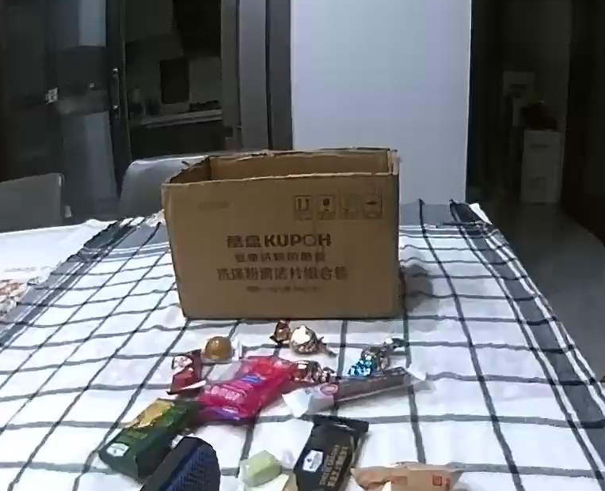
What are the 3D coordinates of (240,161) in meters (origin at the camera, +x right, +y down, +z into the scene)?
(-0.079, -0.104, 0.601)

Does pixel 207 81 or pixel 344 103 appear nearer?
pixel 344 103

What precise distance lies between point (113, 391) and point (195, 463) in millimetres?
356

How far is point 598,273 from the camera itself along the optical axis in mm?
2208

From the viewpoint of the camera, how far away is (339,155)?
1.902 feet

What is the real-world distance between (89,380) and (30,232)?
746mm

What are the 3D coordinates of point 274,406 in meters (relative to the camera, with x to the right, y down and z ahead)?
(-0.025, 0.125, 0.373)

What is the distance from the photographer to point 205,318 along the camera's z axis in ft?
1.714

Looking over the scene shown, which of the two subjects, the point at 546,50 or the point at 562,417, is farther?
the point at 546,50

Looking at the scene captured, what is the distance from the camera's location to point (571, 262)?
2364 mm

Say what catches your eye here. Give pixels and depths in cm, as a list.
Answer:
- open cardboard box (286, 248): 47.5 cm
- snacks (325, 464): 29.3 cm

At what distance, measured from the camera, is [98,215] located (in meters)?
2.002

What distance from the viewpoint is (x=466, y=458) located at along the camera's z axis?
0.290m

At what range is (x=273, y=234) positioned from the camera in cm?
47.2

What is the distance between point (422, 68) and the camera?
1515mm

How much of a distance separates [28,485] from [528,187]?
147.52 inches

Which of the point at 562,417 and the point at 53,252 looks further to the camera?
the point at 53,252

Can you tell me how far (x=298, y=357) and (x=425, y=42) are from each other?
136.0 centimetres
